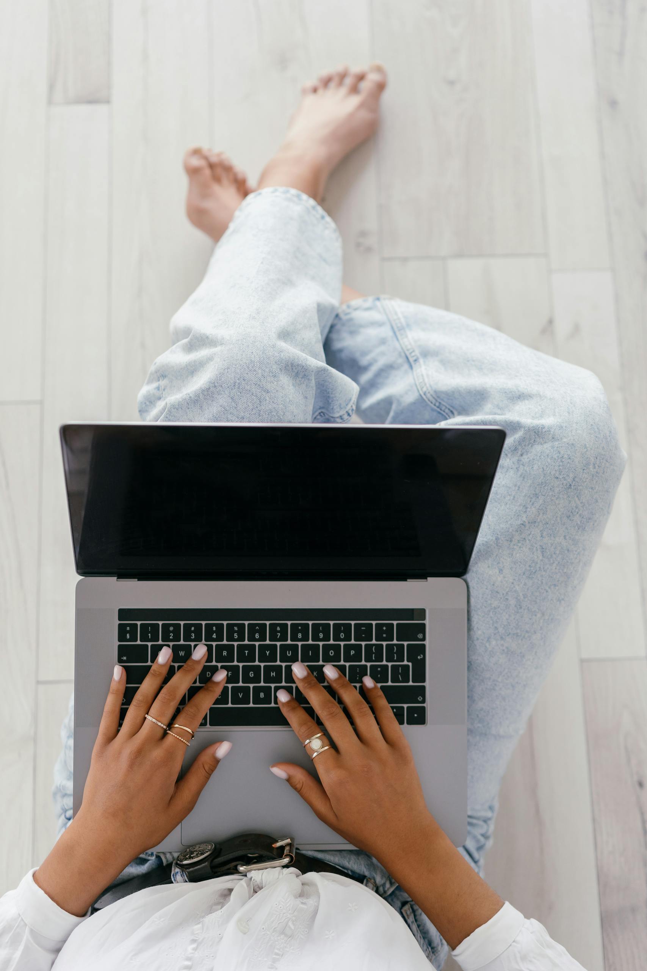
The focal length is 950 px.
**Question:** How much distance separates the camera from the silver laptop at column 278, row 590?
1. 511 millimeters
2. 1352 millimeters
3. 831 millimeters
**Answer:** 3

**Question:** What's the z-distance of the point at column 317, row 587 from the camera?
1. 834 millimeters
2. 1398 millimeters
**Answer:** 1

**Question:** At what distance from the camera does the keyboard at column 276, row 654 appear?
1. 194 millimeters
2. 835 millimeters
3. 94 millimeters
4. 402 millimeters
**Answer:** 2

**Question:** Give me the range from the camera to the laptop lid at column 278, row 500.
1. 1211 millimeters
2. 790 millimeters
3. 1855 millimeters
**Answer:** 2

